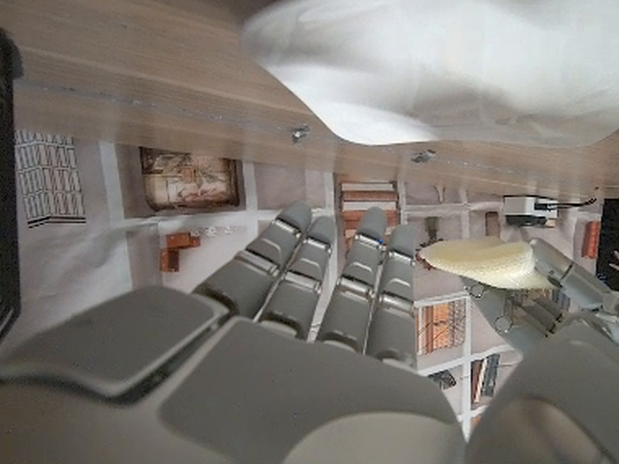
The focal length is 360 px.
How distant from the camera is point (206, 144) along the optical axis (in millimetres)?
536

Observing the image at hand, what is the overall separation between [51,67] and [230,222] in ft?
1.23

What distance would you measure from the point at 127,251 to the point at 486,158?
54.1 cm

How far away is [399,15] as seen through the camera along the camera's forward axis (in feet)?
0.43

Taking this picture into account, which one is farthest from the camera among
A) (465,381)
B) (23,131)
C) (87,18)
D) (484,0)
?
(465,381)

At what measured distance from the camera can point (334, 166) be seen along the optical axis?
2.054ft

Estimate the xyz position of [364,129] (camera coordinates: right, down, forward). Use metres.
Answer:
(0.044, -0.073, 0.282)

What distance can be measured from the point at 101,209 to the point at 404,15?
582 millimetres

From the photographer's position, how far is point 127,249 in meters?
0.62

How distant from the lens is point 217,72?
266 millimetres

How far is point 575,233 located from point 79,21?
1154 millimetres

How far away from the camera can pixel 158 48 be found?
23.8cm

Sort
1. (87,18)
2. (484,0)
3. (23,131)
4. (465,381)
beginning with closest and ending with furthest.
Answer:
(484,0), (87,18), (23,131), (465,381)

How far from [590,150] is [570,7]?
33.0cm

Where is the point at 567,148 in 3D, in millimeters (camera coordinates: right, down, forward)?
(286, -87, 360)

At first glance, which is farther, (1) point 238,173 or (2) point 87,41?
(1) point 238,173

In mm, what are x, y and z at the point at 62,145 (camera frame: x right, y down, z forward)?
(-330, -107, 592)

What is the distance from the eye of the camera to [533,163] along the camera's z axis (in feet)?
1.47

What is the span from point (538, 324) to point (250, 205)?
1.659 feet

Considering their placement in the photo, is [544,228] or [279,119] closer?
[279,119]

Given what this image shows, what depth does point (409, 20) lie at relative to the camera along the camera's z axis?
133 mm

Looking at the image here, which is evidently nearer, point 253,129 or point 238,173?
point 253,129

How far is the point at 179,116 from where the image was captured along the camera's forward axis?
39.5cm
